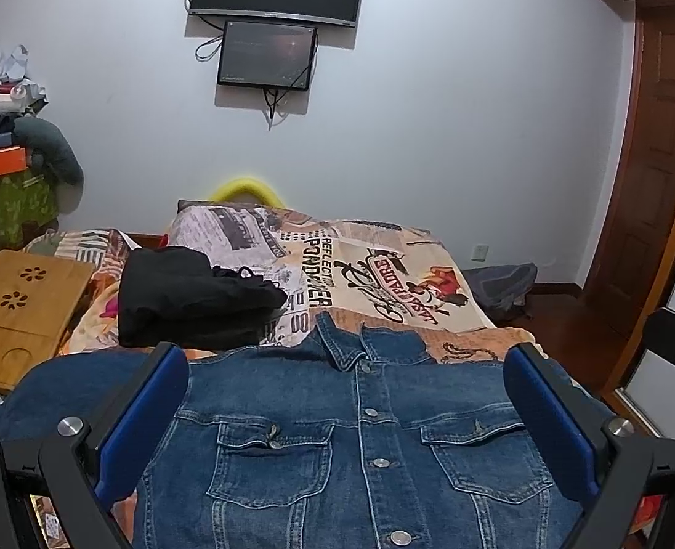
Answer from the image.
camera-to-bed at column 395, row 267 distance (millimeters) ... 955
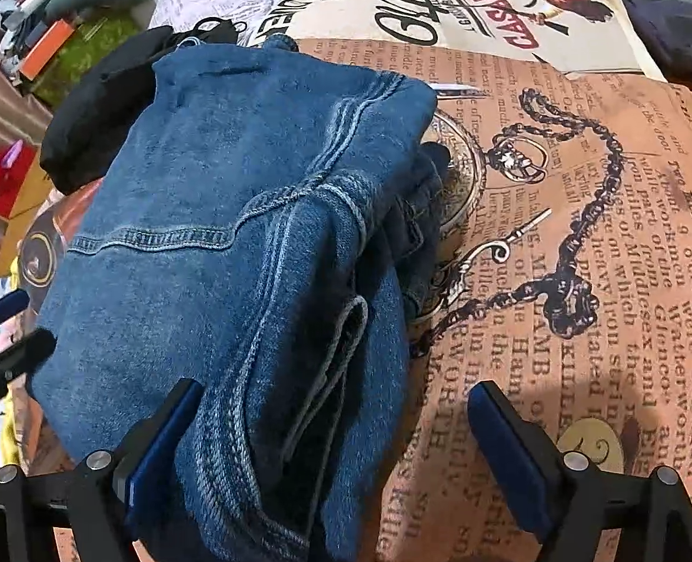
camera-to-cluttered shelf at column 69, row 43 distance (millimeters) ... 913
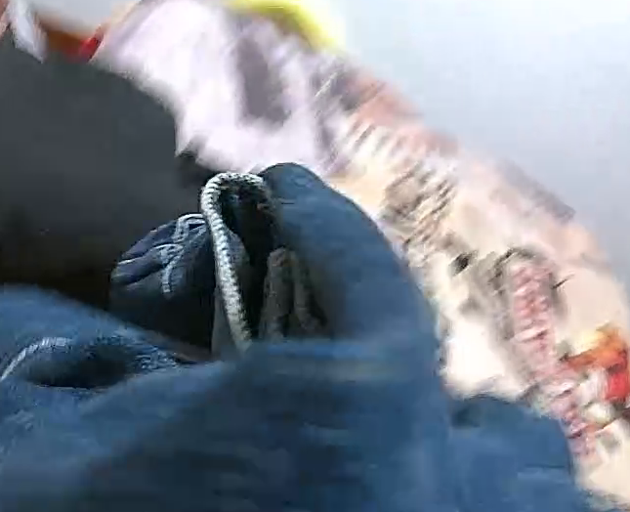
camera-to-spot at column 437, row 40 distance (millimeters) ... 1339
